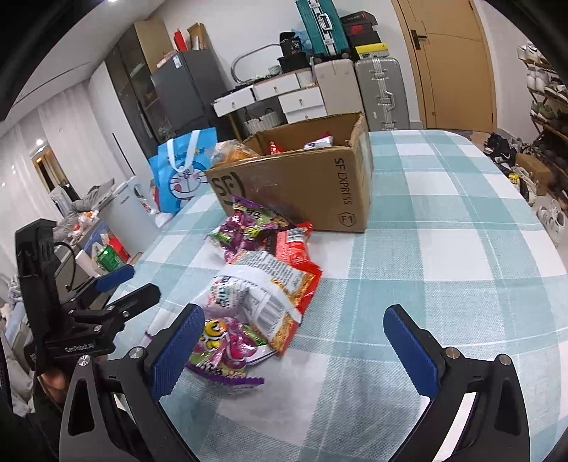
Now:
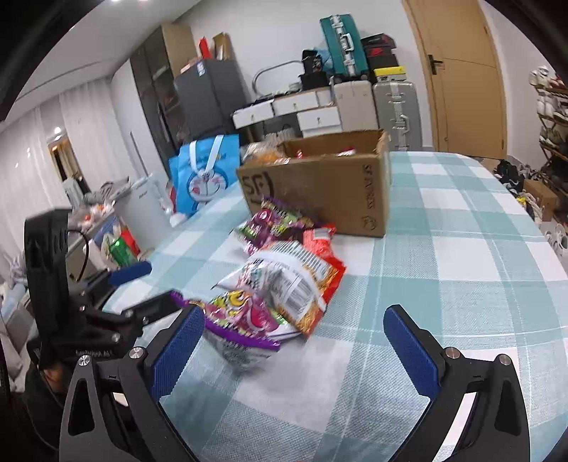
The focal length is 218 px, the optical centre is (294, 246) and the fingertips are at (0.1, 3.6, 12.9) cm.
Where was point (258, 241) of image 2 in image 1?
[233, 246]
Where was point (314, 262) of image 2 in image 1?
[285, 272]
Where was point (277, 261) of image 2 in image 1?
[243, 278]
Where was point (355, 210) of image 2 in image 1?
[331, 207]
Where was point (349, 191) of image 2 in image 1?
[323, 188]
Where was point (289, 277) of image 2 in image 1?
[257, 295]
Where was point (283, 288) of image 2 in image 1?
[252, 306]
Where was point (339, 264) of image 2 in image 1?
[315, 268]
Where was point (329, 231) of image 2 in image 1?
[305, 231]
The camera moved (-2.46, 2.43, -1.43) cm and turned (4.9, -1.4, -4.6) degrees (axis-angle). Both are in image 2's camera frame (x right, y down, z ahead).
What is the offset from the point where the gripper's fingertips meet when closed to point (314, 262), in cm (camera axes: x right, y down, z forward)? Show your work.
In image 1: (285, 272)
Lens distortion: small
Corrected for the turn = (285, 272) rotated by (-4.9, 1.4, 4.6) degrees = (287, 290)
Disparity in y = 290 - 262 = 28 px
Pixels from centre = 290 - 246 = 44 px
Depth = (focal length * move down - pixels from centre * move ahead) / disparity = (218 * 2.43 - 44 * (-1.43)) / 28 = (529.74 - (-62.92)) / 28 = 592.66 / 28 = 21.2 cm
Right of the camera = (x - centre x) * depth / focal length = (314 - 294) * 21.2 / 218 = 1.9 cm
Down from the camera = (y - centre y) * depth / focal length = (262 - 246) * 21.2 / 218 = 1.6 cm
From the fingertips = (right, down, depth) - fingertips = (1.9, 1.6, 21.2) - (0.1, 3.6, 12.9) = (1.8, -2.0, 8.3) cm
Between the fingers? no
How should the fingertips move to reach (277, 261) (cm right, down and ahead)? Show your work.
In image 1: (243, 278)
Lens distortion: small
Corrected for the turn = (243, 278) rotated by (-4.9, 1.4, 4.6) degrees = (245, 293)
Disparity in x = 245 - 277 = -32 px
Pixels from centre = 245 - 294 = -49 px
Depth = (focal length * move right - pixels from centre * move ahead) / disparity = (218 * (-2.46) - (-49) * (-1.43)) / (-32) = (-536.28 - 70.07) / (-32) = -606.35 / (-32) = 18.9 cm
Right of the camera = (x - centre x) * depth / focal length = (277 - 294) * 18.9 / 218 = -1.5 cm
Down from the camera = (y - centre y) * depth / focal length = (261 - 246) * 18.9 / 218 = 1.3 cm
From the fingertips = (right, down, depth) - fingertips = (-1.5, 1.3, 18.9) - (0.1, 3.6, 12.9) = (-1.6, -2.3, 6.0) cm
Between the fingers? no
